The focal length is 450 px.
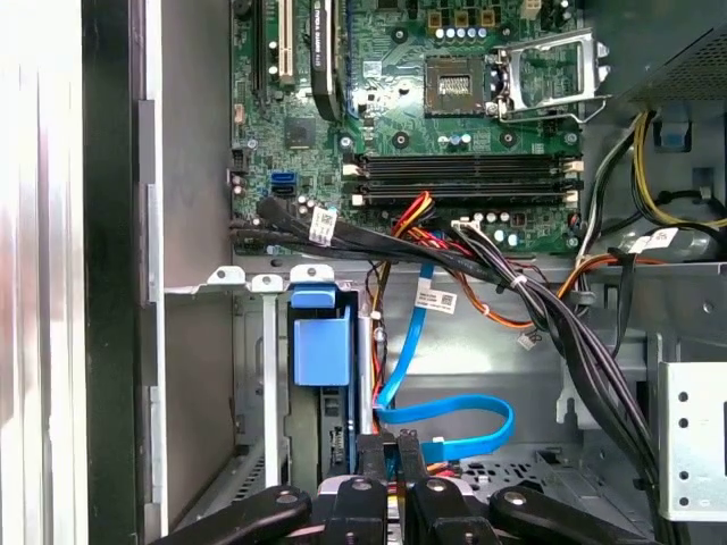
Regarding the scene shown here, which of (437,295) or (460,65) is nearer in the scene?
(437,295)

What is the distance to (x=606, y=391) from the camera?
208 millimetres

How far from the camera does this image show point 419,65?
1.034ft

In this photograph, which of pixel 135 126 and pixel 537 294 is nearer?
pixel 135 126

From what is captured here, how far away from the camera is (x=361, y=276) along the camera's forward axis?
315mm

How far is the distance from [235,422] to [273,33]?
0.915ft

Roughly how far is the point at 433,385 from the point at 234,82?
0.858 feet

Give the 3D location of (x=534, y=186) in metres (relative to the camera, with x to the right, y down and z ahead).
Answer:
(0.118, -0.062, 0.305)

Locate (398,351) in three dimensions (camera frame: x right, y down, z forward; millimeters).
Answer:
(27, 54, 332)

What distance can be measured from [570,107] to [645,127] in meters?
0.050

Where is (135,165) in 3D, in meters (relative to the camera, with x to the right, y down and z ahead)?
(-0.084, -0.042, 0.166)

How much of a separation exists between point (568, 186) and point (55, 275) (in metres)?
0.379

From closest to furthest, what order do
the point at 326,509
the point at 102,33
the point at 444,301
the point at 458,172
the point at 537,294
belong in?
the point at 326,509 < the point at 102,33 < the point at 537,294 < the point at 444,301 < the point at 458,172

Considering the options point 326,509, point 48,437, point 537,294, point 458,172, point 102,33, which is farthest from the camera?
point 48,437

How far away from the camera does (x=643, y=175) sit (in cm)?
28.6

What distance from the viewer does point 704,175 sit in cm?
31.8

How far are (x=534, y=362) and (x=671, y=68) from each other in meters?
0.201

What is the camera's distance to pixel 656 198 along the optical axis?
31.9cm

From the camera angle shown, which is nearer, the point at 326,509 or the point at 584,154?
the point at 326,509

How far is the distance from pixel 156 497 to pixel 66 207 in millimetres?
266

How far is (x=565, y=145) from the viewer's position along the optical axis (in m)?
0.312

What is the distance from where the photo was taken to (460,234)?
282 mm

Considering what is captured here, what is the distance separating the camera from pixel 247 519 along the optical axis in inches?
3.77
